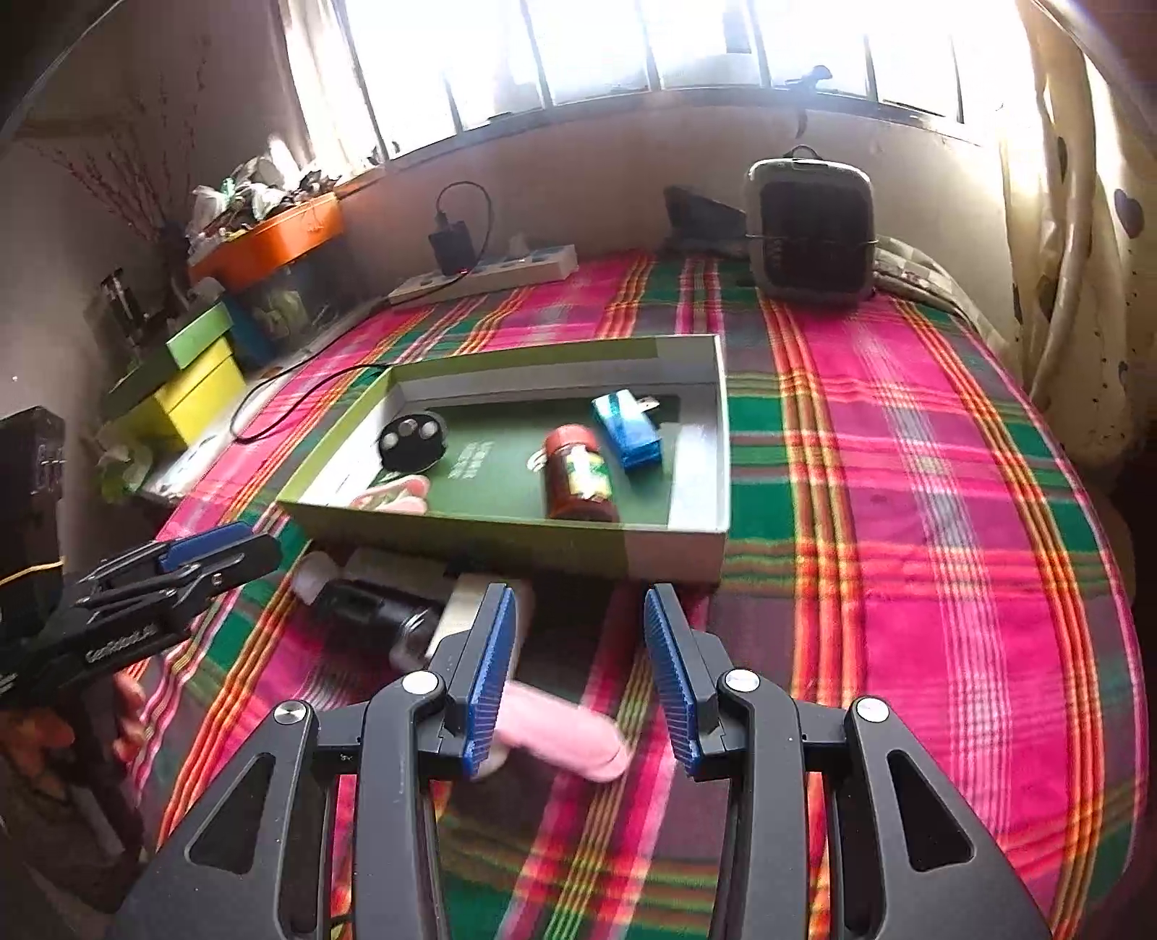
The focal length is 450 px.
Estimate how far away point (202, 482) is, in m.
0.351
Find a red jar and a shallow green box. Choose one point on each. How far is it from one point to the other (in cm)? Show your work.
Red jar: pixel (579, 474), depth ≈ 19.2 cm
Shallow green box: pixel (507, 541), depth ≈ 18.0 cm
Difference in the image plane ≈ 4.1 cm
Depth difference = 19.2 - 18.0 = 1.2 cm
Total distance = sqrt(difference in the image plane^2 + depth difference^2) = sqrt(4.1^2 + 1.2^2) = 4.3 cm
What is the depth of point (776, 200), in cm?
28.7
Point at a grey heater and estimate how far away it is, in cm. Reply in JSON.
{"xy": [810, 228], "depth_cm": 29.0}
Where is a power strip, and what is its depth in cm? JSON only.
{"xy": [492, 272], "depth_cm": 49.7}
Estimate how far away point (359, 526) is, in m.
0.206
